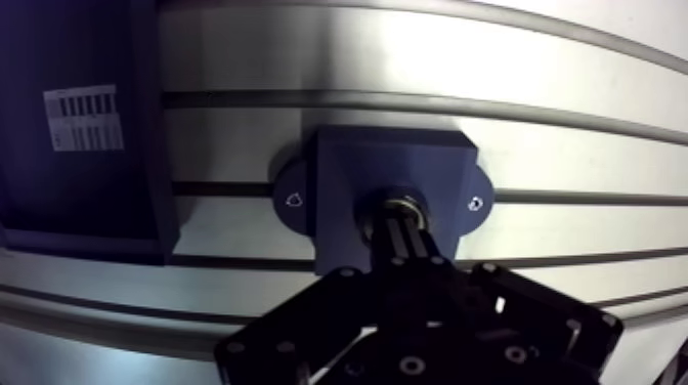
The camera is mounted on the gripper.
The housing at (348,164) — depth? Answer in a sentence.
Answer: The housing at (348,164) lies at roughly 17.5 centimeters from the camera.
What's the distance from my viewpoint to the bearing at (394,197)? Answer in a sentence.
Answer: The estimated depth of the bearing at (394,197) from the camera is 17.8 centimeters.
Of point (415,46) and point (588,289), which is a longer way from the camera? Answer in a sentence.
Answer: Of the pair point (415,46) and point (588,289), the one farther out is point (588,289).
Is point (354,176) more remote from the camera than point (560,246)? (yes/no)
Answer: No
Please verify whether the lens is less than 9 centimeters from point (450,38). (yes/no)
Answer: No
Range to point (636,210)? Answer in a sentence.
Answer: From the viewpoint of this photo, point (636,210) is 21.9 centimeters away.
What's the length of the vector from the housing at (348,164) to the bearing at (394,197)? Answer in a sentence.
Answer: The straight-line distance between the housing at (348,164) and the bearing at (394,197) is 2.6 centimeters.
